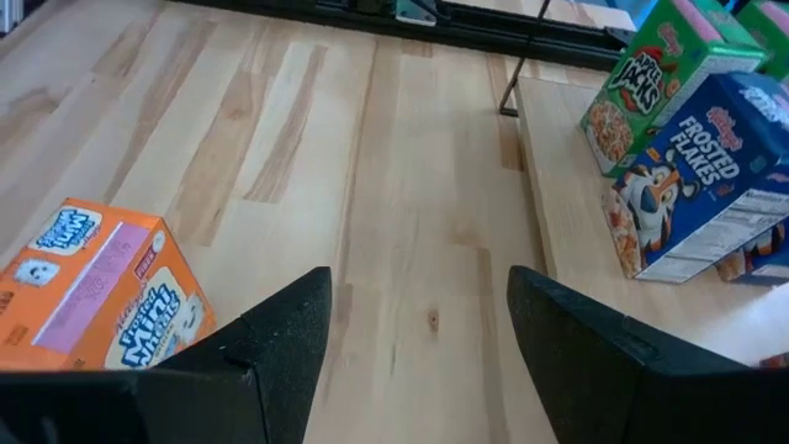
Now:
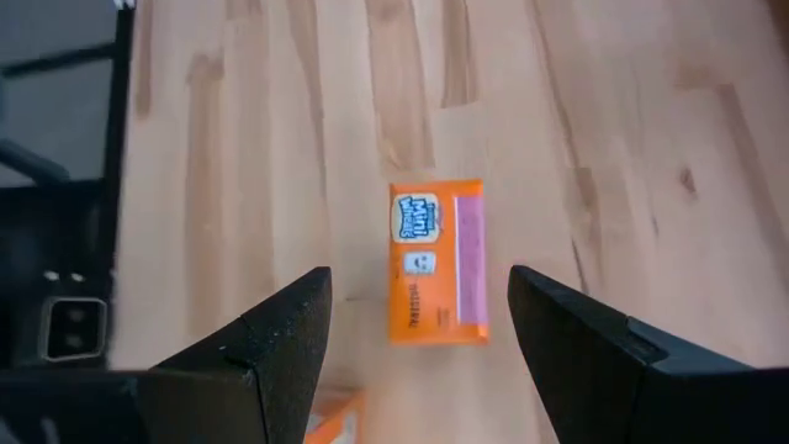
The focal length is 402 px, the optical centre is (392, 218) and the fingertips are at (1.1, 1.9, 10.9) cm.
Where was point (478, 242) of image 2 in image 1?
[114, 269]
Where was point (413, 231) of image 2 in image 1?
[54, 241]
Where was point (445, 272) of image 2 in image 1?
[57, 288]
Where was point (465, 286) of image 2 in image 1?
[65, 310]
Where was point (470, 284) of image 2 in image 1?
[73, 308]
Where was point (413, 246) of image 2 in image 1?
[42, 254]
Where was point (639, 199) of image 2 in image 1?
[387, 325]
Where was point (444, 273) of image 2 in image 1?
[54, 289]
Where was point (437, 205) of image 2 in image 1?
[97, 224]
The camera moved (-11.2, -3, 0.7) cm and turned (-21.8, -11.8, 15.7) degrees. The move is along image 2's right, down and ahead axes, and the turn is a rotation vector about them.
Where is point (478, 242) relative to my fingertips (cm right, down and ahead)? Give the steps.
Match in image 1: (114, 269)
Lens distortion: small
Corrected for the turn = (114, 269) rotated by (21.8, 11.8, -15.7) degrees = (225, 174)
Shift in x = 225 - 478 = -253 px
Pixels from centre = 225 - 392 = -167 px
Depth = (focal length * move right - pixels from centre * move ahead) / shift = (402 * (-11.2) - (-167) * 0.7) / (-253) = (-4502.4 - (-116.9)) / (-253) = -4385.5 / (-253) = 17.3 cm
Right of the camera = (x - centre x) * depth / focal length = (478 - 392) * 17.3 / 402 = 3.7 cm
Down from the camera = (y - centre y) * depth / focal length = (242 - 218) * 17.3 / 402 = 1.0 cm
From the fingertips = (right, down, depth) - fingertips = (3.7, 1.0, 17.3) - (1.1, 1.9, 10.9) = (2.6, -0.9, 6.4) cm
Is that point where the fingertips would close? no
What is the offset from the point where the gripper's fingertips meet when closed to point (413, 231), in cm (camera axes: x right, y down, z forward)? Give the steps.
Match in image 1: (54, 241)
Lens distortion: small
Corrected for the turn = (54, 241) rotated by (21.8, 11.8, -15.7) degrees = (169, 164)
Shift in x = 169 - 413 = -244 px
Pixels from centre = 169 - 392 = -223 px
Depth = (focal length * move right - pixels from centre * move ahead) / shift = (402 * (-11.2) - (-223) * 0.7) / (-244) = (-4502.4 - (-156.1)) / (-244) = -4346.3 / (-244) = 17.8 cm
Right of the camera = (x - centre x) * depth / focal length = (413 - 392) * 17.8 / 402 = 0.9 cm
Down from the camera = (y - centre y) * depth / focal length = (231 - 218) * 17.8 / 402 = 0.6 cm
From the fingertips = (right, down, depth) - fingertips = (0.9, 0.6, 17.8) - (1.1, 1.9, 10.9) = (-0.2, -1.3, 6.9) cm
Is that point where the fingertips would close? no
